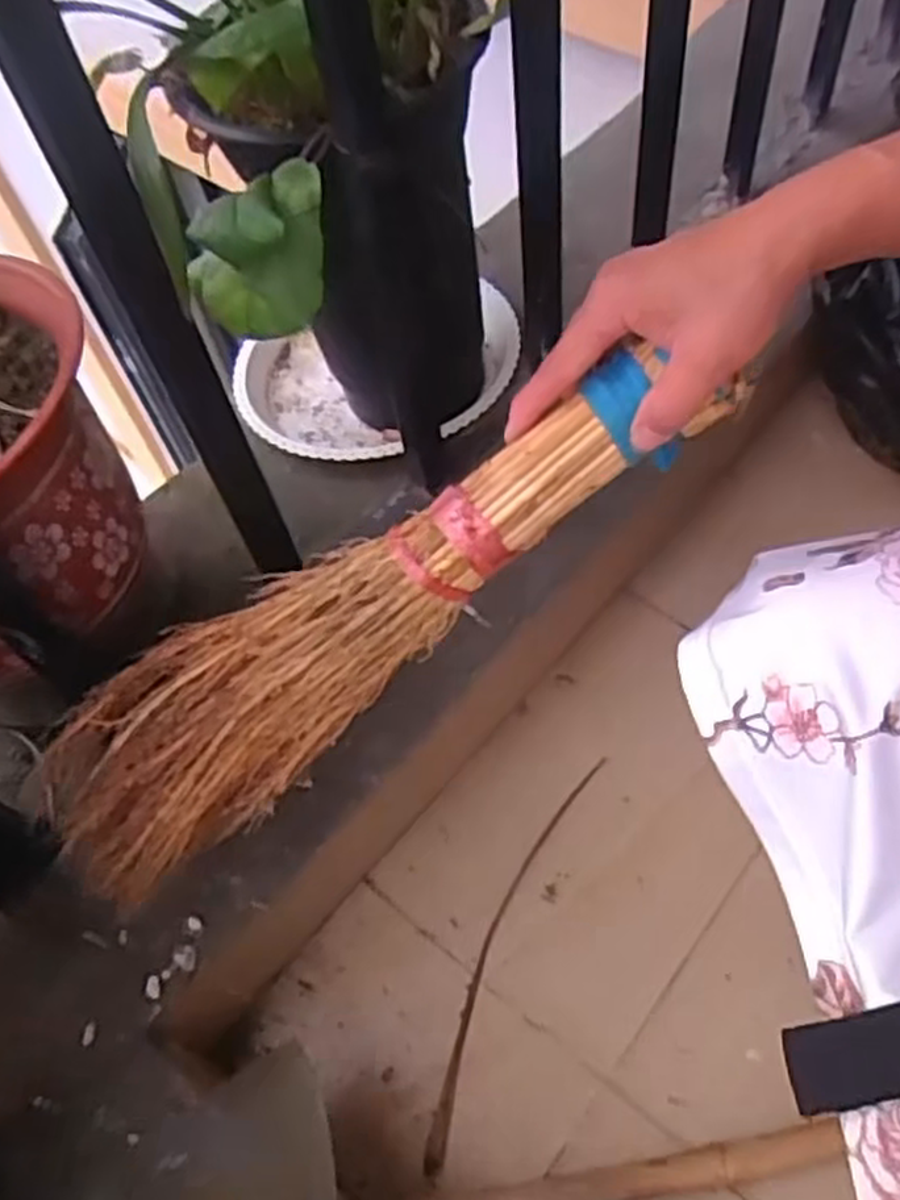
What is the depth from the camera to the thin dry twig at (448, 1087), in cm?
62.5
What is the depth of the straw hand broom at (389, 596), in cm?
44.2
